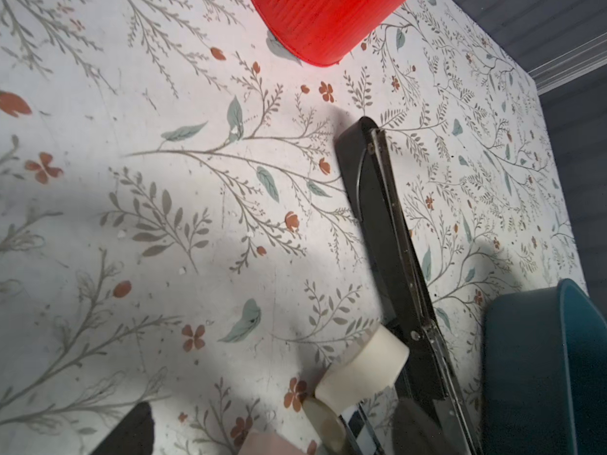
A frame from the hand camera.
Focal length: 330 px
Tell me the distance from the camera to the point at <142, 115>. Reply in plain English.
The camera is 15.6 cm from the point at <142, 115>.
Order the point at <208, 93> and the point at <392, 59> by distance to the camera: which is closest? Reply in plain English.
The point at <208, 93> sits closer.
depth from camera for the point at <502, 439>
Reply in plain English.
The camera is 27.8 cm from the point at <502, 439>.
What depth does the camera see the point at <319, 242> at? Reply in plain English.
21.8 cm from the camera.
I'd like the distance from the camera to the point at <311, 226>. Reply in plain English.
Looks like 21.6 cm.
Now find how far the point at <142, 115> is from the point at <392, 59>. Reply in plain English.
approx 26.9 cm
